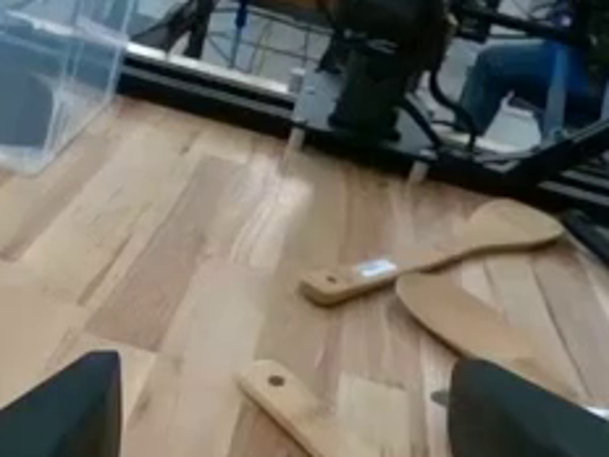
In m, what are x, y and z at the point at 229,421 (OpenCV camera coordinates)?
(-0.035, 0.090, 0.394)

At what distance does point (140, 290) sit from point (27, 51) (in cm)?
19.4

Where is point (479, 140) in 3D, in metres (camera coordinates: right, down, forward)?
(0.185, -0.094, 0.942)

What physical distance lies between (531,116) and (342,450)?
196.0 cm

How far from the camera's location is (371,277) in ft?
1.88

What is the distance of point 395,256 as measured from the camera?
638mm

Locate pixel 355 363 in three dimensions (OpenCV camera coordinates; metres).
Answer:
(0.028, 0.076, 0.480)

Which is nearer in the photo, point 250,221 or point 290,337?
point 290,337

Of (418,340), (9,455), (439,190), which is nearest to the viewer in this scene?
(9,455)

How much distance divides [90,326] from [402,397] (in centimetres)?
17.1

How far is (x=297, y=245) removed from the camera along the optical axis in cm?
61.0

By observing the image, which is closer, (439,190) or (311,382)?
(311,382)

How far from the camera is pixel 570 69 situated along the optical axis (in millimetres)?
2053

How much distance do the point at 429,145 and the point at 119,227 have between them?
399 millimetres

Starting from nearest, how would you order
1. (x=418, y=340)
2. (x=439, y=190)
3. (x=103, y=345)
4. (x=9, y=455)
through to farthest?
(x=9, y=455)
(x=103, y=345)
(x=418, y=340)
(x=439, y=190)

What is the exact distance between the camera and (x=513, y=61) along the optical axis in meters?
2.13

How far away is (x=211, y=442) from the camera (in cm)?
37.8

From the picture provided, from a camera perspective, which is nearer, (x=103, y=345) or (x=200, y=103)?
(x=103, y=345)

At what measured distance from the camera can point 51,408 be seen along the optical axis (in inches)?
3.34

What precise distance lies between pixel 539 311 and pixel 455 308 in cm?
8.3

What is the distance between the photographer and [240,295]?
1.689ft

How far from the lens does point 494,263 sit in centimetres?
68.3

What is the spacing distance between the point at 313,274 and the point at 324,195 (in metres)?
0.18
